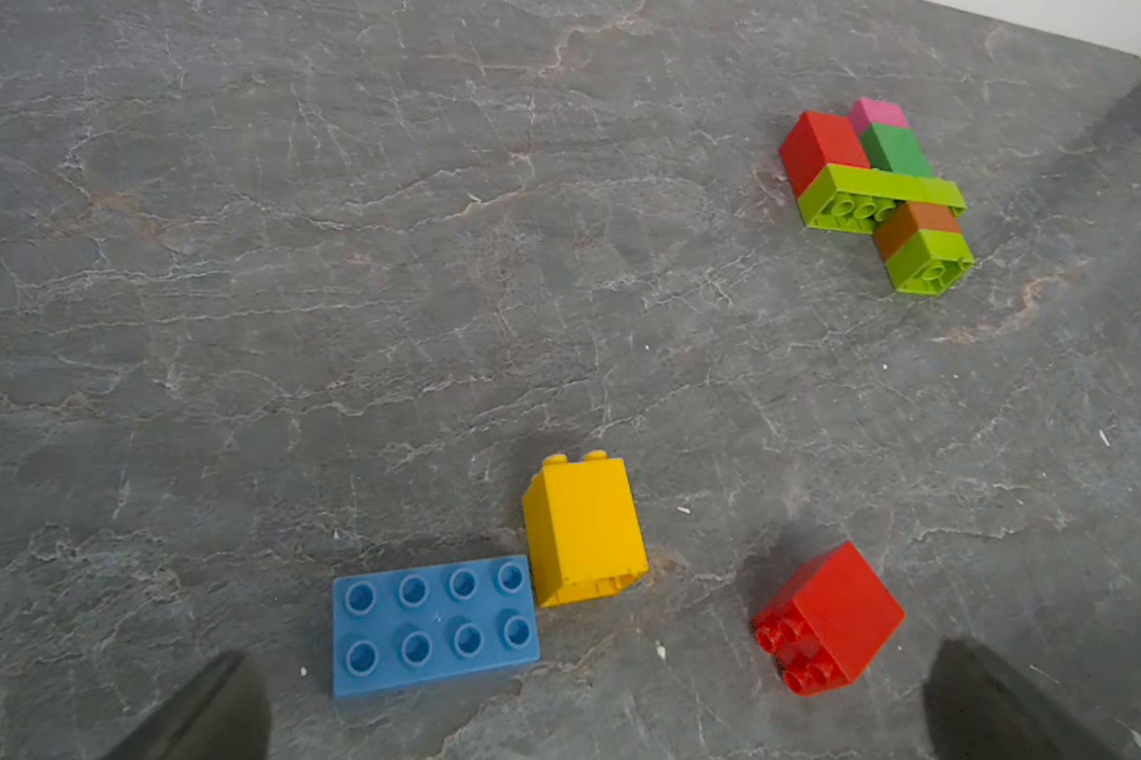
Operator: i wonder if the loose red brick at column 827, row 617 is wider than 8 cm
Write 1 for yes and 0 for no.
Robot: 0
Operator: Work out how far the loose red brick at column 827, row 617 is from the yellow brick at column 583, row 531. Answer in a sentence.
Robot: Going straight from the loose red brick at column 827, row 617 to the yellow brick at column 583, row 531 covers 9.6 cm.
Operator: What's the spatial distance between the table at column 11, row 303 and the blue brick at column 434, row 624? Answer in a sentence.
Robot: The Euclidean distance from the table to the blue brick at column 434, row 624 measures 18.5 cm.
